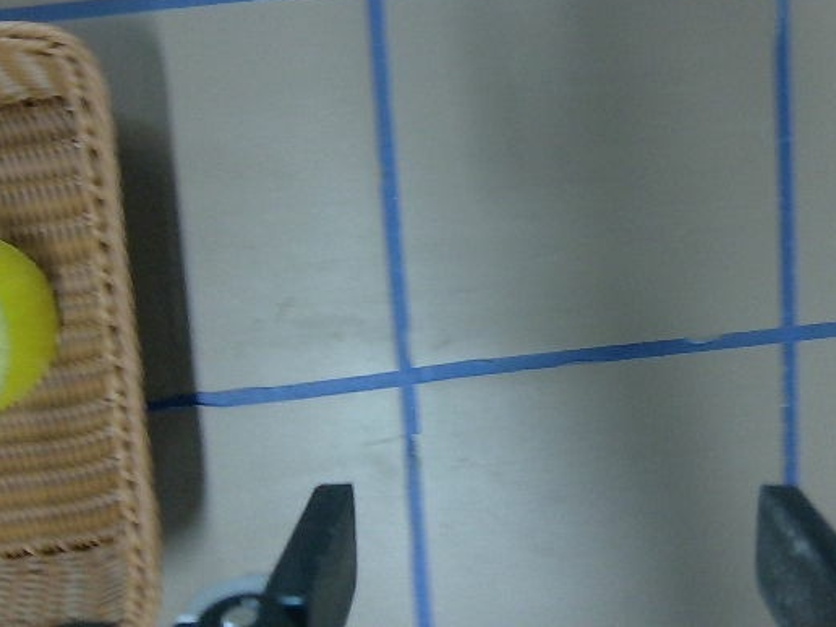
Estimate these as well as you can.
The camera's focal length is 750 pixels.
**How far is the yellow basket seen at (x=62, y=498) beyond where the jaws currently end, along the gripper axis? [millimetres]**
~286 millimetres

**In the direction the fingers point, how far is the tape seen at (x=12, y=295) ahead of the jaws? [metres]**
~0.246 metres

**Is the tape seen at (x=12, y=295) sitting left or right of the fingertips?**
left

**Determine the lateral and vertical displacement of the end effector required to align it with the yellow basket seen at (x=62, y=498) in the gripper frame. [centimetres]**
27.7 centimetres left, 13.1 centimetres down

